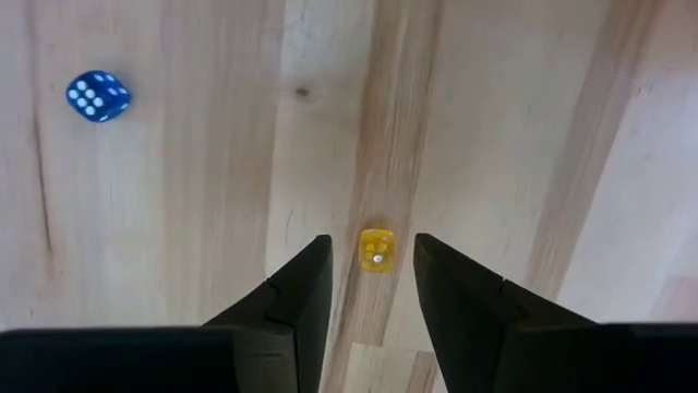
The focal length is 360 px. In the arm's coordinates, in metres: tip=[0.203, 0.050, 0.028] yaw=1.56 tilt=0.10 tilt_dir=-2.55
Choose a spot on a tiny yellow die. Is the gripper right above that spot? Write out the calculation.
Tiny yellow die: at (376, 248)
Spot straight below the gripper: (377, 215)
Offset right in the image: about -0.001 m
Offset up in the image: about -0.013 m
Image right, in the arm's axes = (cos(yaw), sin(yaw)) = (cos(1.56), sin(1.56)) = (0.011, 1.000)
Image up, in the arm's axes = (-sin(yaw), cos(yaw)) = (-1.000, 0.011)
Move = offset right * image right + offset up * image up = -0.001 * (0.011, 1.000) + (-0.013) * (-1.000, 0.011) = (0.013, -0.001) m
New position = tip + move = (0.203, 0.050) + (0.013, -0.001) = (0.216, 0.049) m
Distance to move = sqrt(0.013^2 + (-0.001)^2) = 0.013 m
Lined up (within 0.02 m)? 0.013 < 0.02, so yes
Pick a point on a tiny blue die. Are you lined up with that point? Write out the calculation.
Tiny blue die: at (99, 94)
Spot straight below the gripper: (377, 215)
Offset right in the image: about -0.099 m
Offset up in the image: about 0.048 m
Image right, in the arm's axes = (cos(yaw), sin(yaw)) = (cos(1.56), sin(1.56)) = (0.011, 1.000)
Image up, in the arm's axes = (-sin(yaw), cos(yaw)) = (-1.000, 0.011)
Move = offset right * image right + offset up * image up = -0.099 * (0.011, 1.000) + 0.048 * (-1.000, 0.011) = (-0.049, -0.098) m
New position = tip + move = (0.203, 0.050) + (-0.049, -0.098) = (0.154, -0.048) m
Distance to move = sqrt((-0.049)^2 + (-0.098)^2) = 0.110 m
Lined up (within 0.02 m)? 0.110 >= 0.02, so no
